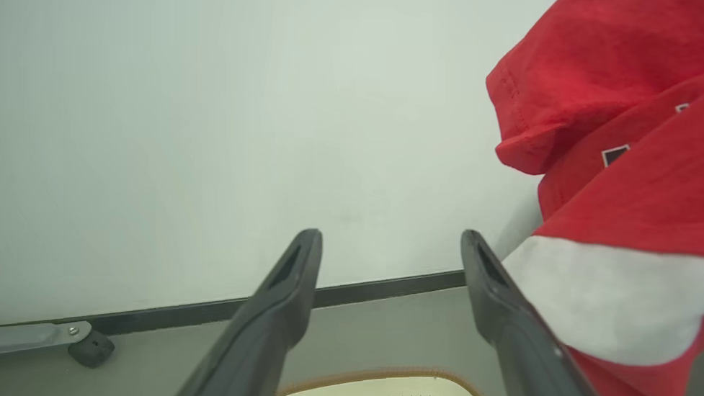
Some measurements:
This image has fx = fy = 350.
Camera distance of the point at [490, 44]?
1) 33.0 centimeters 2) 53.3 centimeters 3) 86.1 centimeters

2

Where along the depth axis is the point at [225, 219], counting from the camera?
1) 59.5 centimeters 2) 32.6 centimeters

1

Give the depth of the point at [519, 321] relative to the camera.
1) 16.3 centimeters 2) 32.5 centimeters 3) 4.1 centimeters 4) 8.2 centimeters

4

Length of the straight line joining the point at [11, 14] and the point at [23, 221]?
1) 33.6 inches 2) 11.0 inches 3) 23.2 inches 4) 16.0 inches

2

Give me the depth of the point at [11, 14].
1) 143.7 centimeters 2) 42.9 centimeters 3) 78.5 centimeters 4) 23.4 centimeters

2

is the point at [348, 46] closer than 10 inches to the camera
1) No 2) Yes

1

